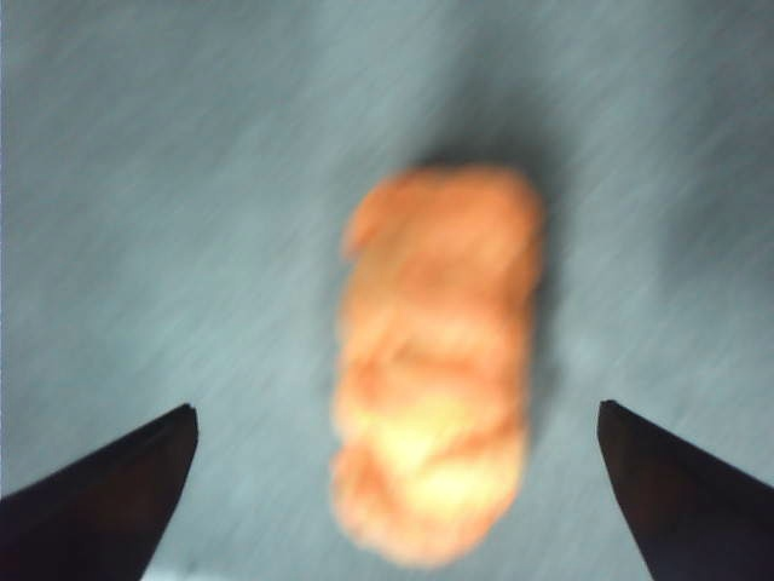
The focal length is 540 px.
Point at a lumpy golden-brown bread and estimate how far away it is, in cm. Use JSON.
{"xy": [442, 241], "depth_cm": 14.2}
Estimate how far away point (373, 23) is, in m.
0.178
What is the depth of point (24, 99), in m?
0.227
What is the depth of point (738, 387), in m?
0.161
